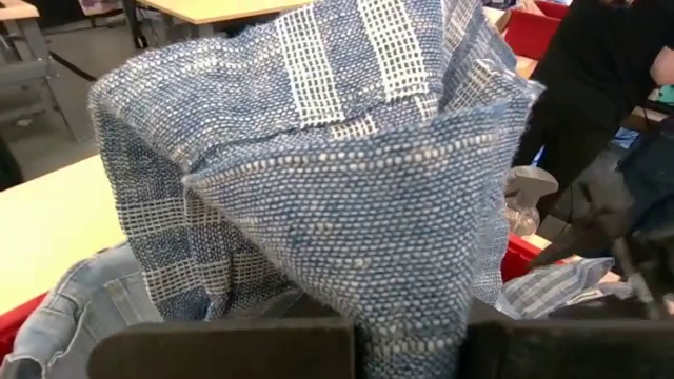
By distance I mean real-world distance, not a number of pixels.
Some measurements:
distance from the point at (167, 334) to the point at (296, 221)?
2.9 centimetres
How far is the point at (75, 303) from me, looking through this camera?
32.7 centimetres
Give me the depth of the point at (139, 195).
8.8 centimetres
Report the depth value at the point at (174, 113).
6.8 centimetres
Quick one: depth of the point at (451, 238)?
5.8 centimetres
